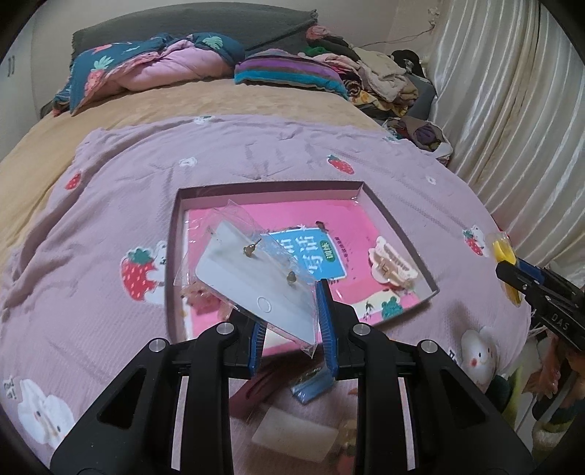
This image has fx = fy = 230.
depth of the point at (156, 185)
31.2 cm

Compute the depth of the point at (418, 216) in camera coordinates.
39.1 cm

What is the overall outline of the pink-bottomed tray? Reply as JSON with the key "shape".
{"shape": "rectangular with one corner cut off at an angle"}

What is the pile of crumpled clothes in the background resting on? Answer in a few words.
a dark grey sofa or chair

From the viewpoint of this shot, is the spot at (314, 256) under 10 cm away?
nope

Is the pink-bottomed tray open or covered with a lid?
The tray is open, with no lid over it.

